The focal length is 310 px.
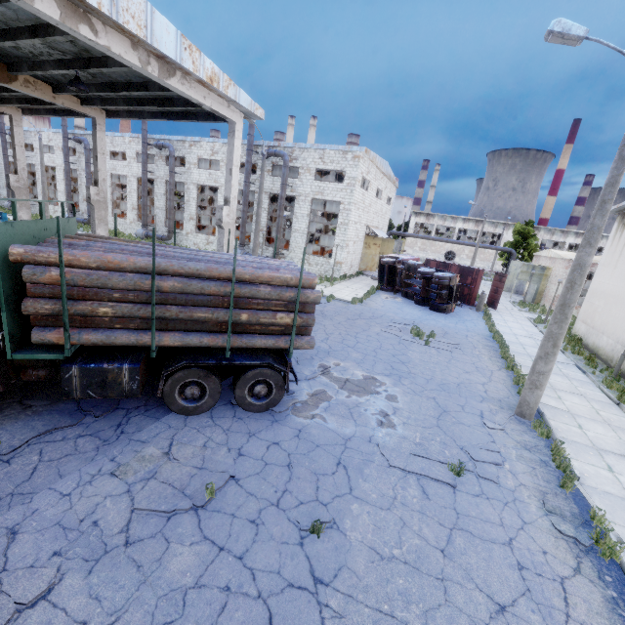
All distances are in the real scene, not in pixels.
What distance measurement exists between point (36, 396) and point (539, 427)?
13089mm

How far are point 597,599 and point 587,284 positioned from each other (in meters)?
44.2

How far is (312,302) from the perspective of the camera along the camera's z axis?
7.13 metres

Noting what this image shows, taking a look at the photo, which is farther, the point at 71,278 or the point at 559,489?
the point at 559,489

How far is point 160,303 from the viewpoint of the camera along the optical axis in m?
6.38

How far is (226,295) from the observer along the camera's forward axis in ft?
21.5

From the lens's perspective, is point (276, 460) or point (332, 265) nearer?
point (276, 460)

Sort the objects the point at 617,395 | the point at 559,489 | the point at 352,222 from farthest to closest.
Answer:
the point at 352,222 → the point at 617,395 → the point at 559,489

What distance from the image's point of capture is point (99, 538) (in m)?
4.49

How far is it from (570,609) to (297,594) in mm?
3971

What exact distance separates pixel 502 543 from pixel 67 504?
7.18 meters

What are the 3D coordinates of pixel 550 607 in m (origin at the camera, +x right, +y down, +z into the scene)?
(3.42, 4.24, 4.49)

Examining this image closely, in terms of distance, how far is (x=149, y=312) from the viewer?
6188 mm

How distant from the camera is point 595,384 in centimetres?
1315

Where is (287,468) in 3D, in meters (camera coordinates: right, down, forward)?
(-0.50, 3.13, 6.28)

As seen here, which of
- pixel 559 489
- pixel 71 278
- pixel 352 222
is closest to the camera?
pixel 71 278

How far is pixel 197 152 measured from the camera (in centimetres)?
3256

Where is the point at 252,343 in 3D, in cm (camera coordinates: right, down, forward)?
(-135, 69, 702)

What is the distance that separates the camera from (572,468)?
6.96 m

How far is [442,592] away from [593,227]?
354 inches

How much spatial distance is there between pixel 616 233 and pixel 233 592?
2511 centimetres

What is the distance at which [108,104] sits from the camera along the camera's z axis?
11719 millimetres

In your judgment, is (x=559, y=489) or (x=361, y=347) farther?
(x=361, y=347)
